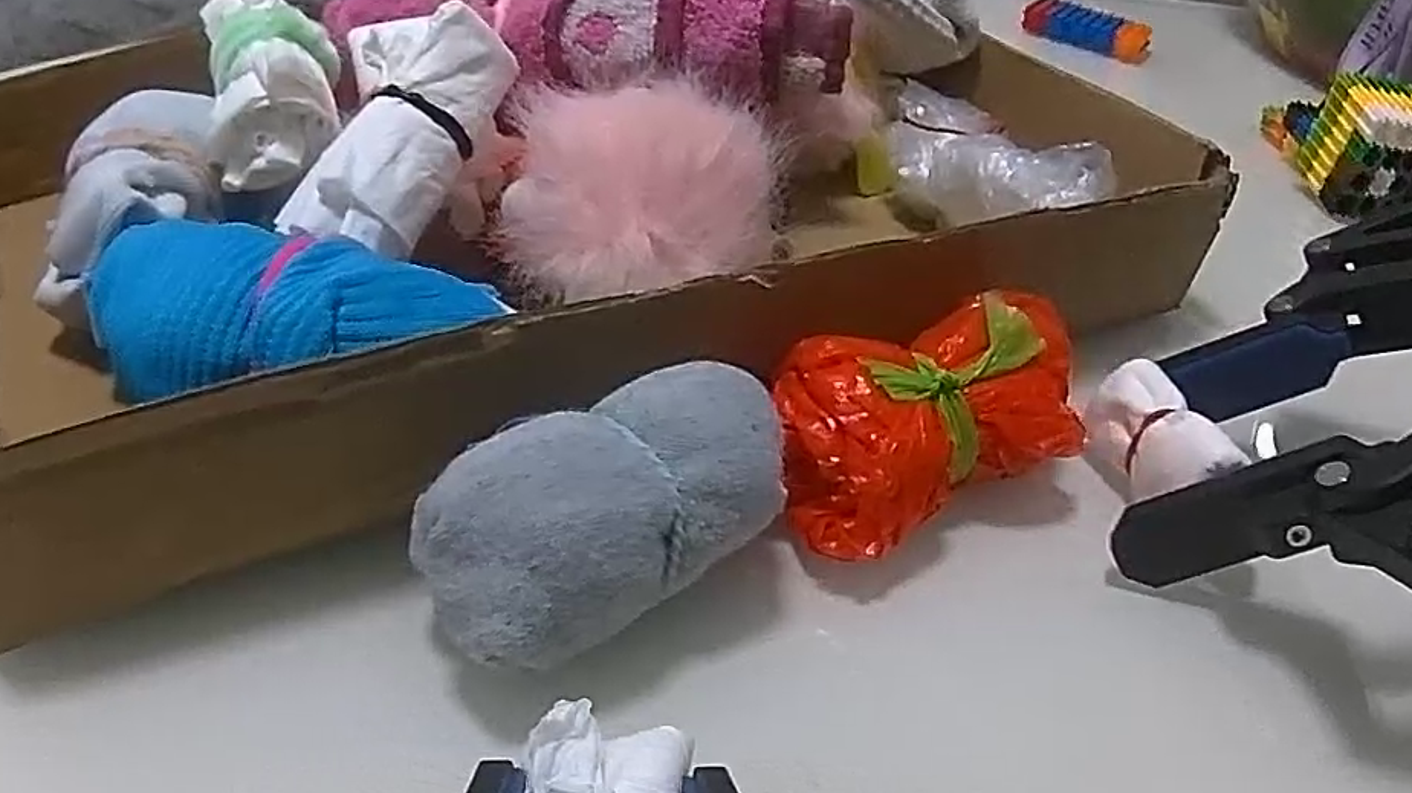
Answer right or left: where is the cardboard box at (x=66, y=506) relative to the grey sock in the photo?
Left.
Is a gripper opening of 4.8 centimetres too small to fit around the grey sock? Reply YES or NO.
NO.
